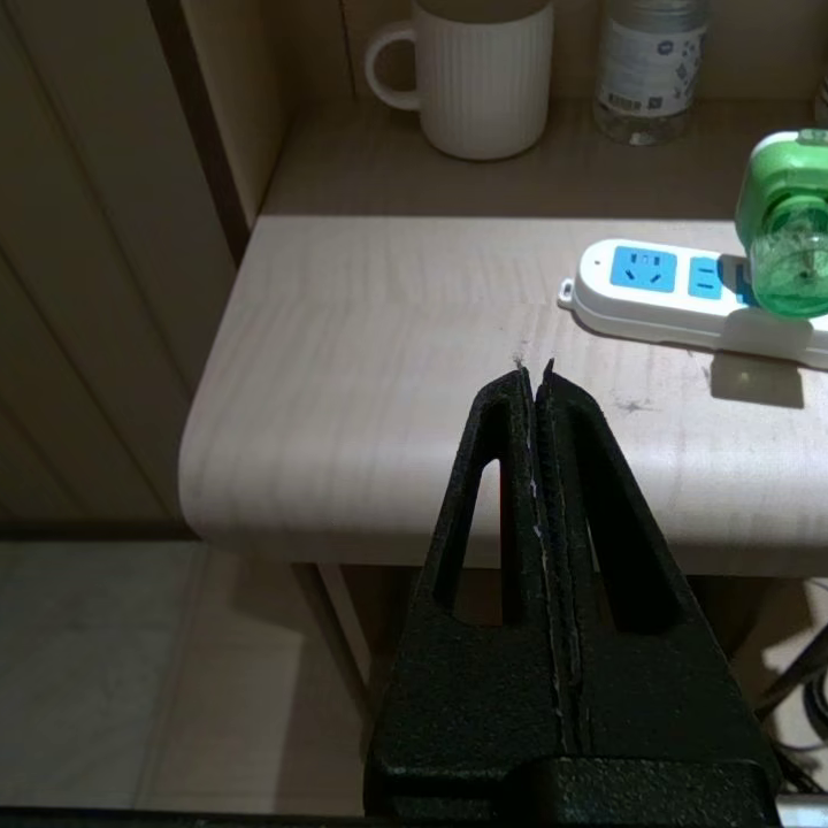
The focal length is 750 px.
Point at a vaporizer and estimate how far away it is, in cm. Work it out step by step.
Position in the image: (803, 231)
Opposite edges: (799, 318), (801, 130)
Apparent size = sqrt((801 - 799)**2 + (318 - 130)**2) = 188 px
Actual size ~ 8.3 cm
Distance from the camera = focal length * actual size / apparent size = 750 * 8.3 / 188 = 33.1 cm
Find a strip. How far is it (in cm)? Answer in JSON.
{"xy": [650, 312], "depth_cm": 38.9}
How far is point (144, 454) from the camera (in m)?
1.044
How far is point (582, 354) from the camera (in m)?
0.397
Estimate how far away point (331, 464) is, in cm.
36.6
